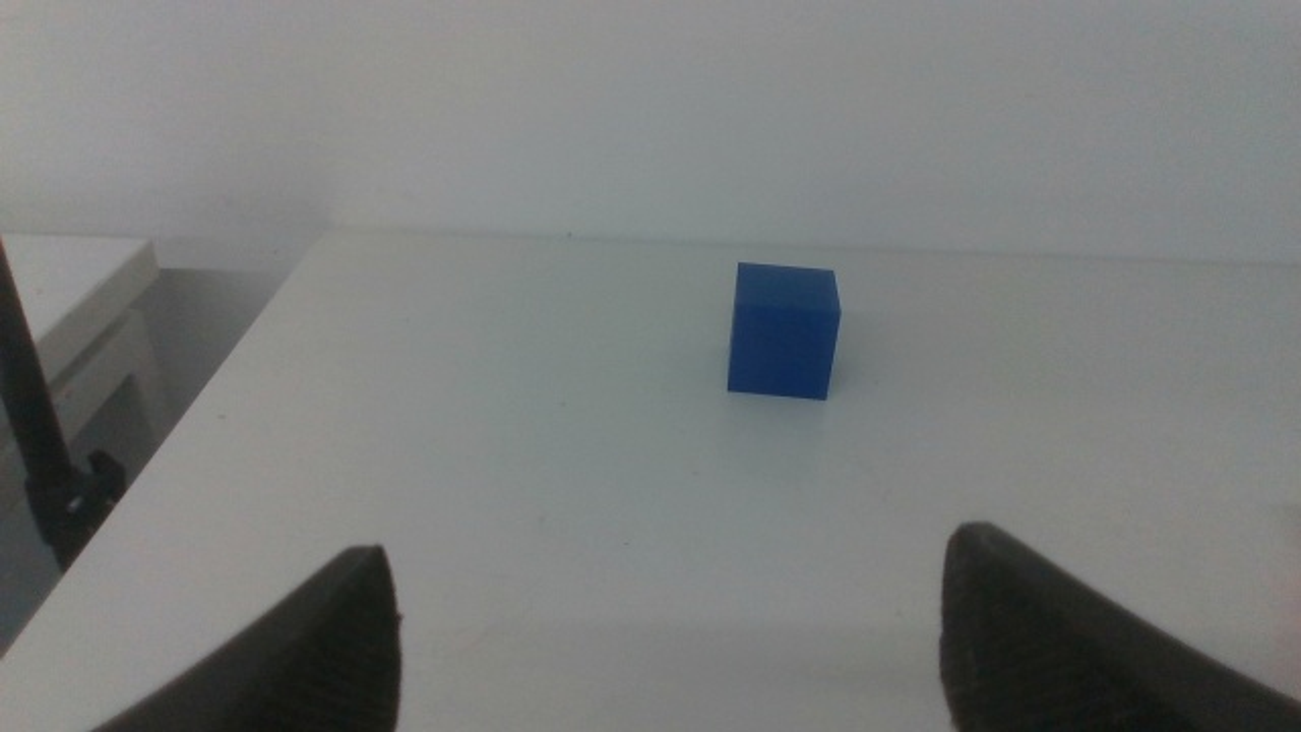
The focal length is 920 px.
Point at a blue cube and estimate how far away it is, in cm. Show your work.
Location: (787, 301)
Edges: (779, 395), (791, 268)
Size in the image = sqrt((791 - 779)^2 + (395 - 268)^2) = 128 px
True size: about 6.6 cm
Distance = focal length * true size / size in the image = 920 * 6.6 / 128 = 47.4 cm
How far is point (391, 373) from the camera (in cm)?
48.0
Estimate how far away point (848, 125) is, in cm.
59.9
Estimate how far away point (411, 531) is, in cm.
37.5
